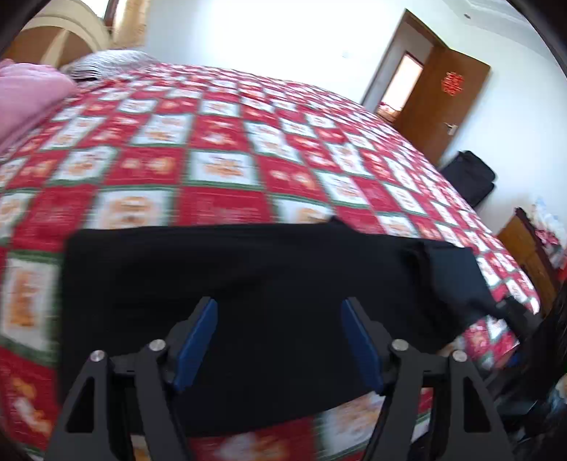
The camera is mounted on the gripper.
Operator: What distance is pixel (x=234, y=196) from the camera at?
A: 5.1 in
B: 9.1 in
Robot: B: 9.1 in
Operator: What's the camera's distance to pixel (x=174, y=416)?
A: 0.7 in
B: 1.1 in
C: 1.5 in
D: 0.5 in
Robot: C: 1.5 in
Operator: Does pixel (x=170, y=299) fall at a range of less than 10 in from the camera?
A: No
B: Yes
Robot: B: Yes
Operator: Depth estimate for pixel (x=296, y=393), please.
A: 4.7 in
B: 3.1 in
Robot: A: 4.7 in
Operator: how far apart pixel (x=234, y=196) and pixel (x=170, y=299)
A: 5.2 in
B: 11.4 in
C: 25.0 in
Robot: A: 5.2 in
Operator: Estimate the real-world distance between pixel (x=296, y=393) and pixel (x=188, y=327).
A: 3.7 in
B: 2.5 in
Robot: A: 3.7 in
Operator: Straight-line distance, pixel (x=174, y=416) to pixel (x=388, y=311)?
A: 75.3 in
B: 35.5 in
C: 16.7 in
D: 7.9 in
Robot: D: 7.9 in
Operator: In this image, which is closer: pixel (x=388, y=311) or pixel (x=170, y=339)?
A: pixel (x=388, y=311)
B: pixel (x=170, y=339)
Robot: B: pixel (x=170, y=339)
